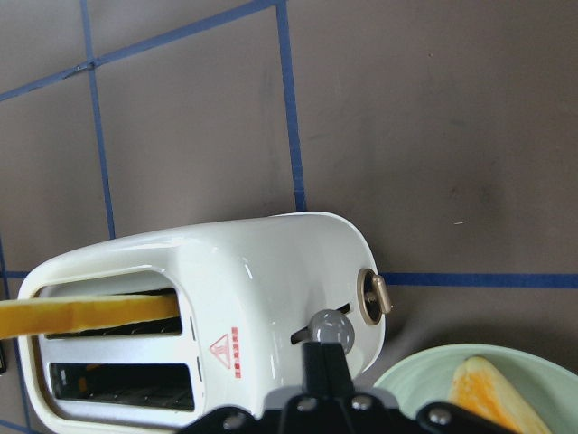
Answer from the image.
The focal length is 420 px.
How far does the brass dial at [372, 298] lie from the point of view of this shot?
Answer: about 29.1 centimeters
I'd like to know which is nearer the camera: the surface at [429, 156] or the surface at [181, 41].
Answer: the surface at [429, 156]
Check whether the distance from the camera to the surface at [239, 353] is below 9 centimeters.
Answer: nope
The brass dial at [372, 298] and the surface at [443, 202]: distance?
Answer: about 8.9 centimeters
